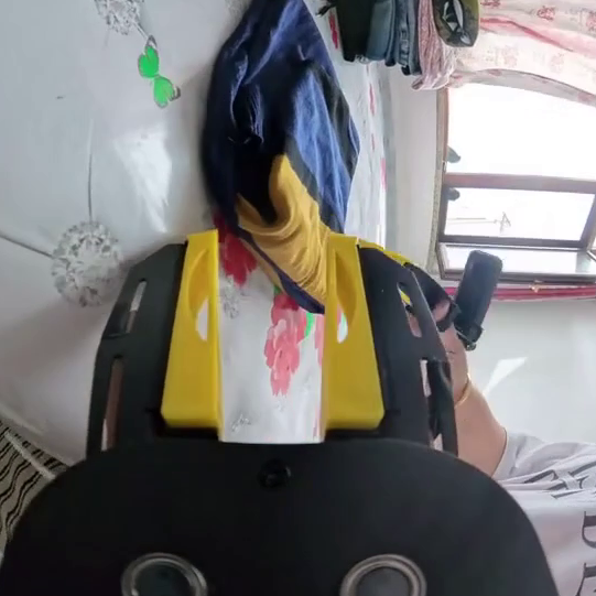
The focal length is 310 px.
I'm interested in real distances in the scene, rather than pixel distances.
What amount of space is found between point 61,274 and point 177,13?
14.3 cm

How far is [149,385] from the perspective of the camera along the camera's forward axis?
0.070 metres

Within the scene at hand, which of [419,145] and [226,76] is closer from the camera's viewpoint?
[226,76]

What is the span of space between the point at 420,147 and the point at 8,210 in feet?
6.319

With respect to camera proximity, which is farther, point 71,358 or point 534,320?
point 534,320

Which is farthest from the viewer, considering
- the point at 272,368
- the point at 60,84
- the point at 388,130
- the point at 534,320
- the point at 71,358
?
the point at 534,320

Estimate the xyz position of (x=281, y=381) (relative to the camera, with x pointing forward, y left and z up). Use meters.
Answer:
(0.313, 0.016, -0.085)

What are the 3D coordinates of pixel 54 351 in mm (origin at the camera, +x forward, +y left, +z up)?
(90, 85, -23)

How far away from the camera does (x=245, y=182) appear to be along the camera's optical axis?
0.170 metres

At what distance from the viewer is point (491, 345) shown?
1.989 metres

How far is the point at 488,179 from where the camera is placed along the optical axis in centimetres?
181.5

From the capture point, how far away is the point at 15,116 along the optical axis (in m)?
0.058

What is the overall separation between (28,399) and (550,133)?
2427 millimetres

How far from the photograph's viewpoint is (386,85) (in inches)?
53.30

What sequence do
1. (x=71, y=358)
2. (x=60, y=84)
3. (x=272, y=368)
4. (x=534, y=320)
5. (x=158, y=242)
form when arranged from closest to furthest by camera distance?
(x=60, y=84) < (x=71, y=358) < (x=158, y=242) < (x=272, y=368) < (x=534, y=320)

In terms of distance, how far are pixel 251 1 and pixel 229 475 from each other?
0.291 metres

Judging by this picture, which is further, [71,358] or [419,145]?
[419,145]

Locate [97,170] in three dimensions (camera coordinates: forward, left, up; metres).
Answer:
(0.093, 0.075, 0.044)

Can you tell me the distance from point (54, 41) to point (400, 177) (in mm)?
1972

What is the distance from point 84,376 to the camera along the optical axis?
0.103 m

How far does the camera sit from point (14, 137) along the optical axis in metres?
0.060

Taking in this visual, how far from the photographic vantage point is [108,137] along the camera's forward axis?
0.307 feet
